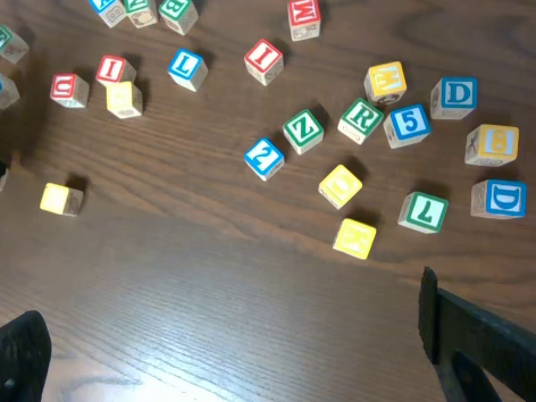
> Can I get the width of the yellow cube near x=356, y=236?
3.1 cm
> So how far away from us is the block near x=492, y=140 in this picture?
32.8 cm
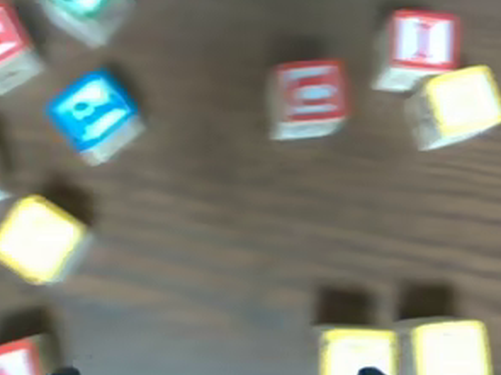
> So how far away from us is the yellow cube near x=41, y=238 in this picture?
24.9 cm
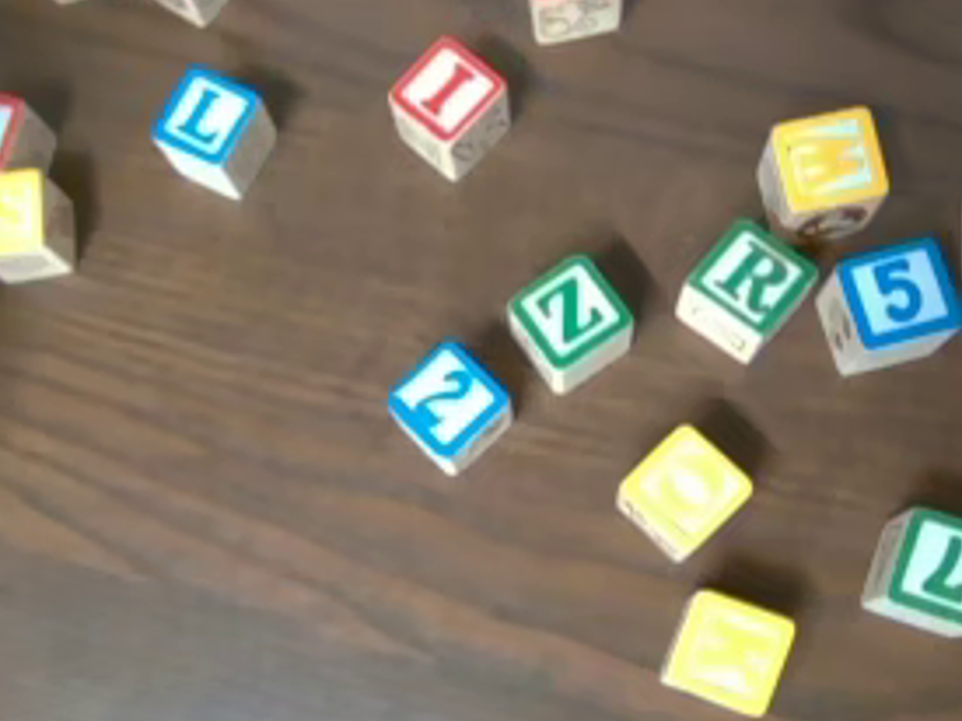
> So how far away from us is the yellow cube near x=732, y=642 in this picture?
34.0 cm
